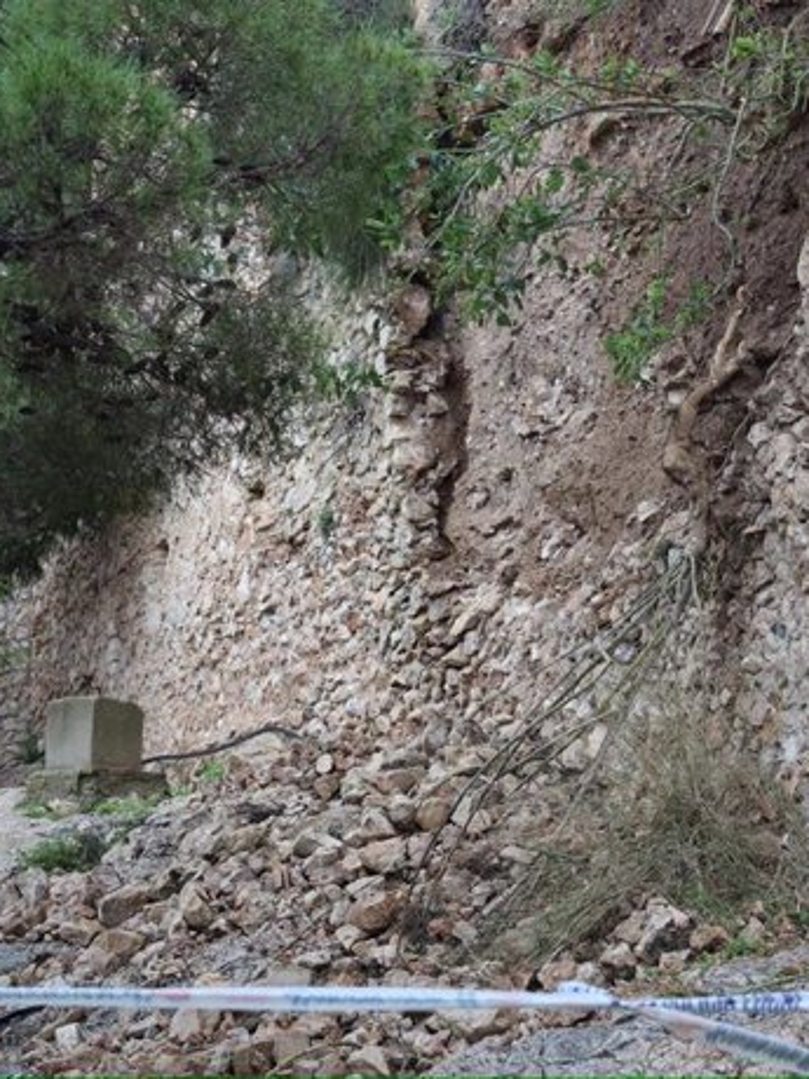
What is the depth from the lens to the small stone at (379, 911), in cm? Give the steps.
Opposite edges: (346, 912), (400, 911)
Physical size across the line of sight ≈ 16.6 cm
Size in the image = sqrt((400 - 346)^2 + (912 - 911)^2) = 54 px
Focal length ≈ 1800 px
Depth = focal length * physical size / size in the image = 1800 * 16.6 / 54 = 553.3 cm
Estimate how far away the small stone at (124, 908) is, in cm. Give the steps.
Opposite edges: (96, 916), (150, 893)
Physical size across the line of sight ≈ 20.6 cm
Size in the image = sqrt((150 - 96)^2 + (916 - 893)^2) = 59 px
Depth = focal length * physical size / size in the image = 1800 * 20.6 / 59 = 628.5 cm
